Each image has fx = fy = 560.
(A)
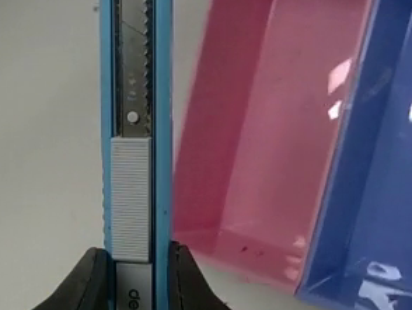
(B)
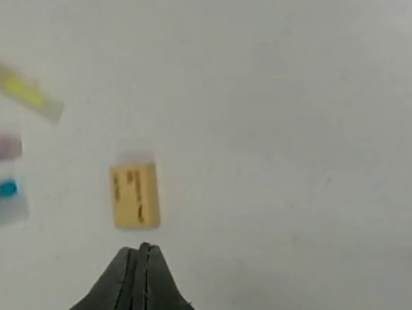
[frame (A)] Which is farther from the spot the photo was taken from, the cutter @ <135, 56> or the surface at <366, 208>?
surface at <366, 208>
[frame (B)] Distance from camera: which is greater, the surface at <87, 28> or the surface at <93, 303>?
surface at <87, 28>
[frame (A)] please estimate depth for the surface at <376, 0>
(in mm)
230
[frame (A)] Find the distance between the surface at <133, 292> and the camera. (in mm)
138
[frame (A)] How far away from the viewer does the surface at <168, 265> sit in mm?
133
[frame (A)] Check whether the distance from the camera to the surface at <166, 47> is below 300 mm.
Yes.
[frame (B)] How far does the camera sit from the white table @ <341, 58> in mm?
252
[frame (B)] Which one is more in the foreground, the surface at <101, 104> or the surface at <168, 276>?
surface at <168, 276>
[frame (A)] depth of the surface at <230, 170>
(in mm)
322
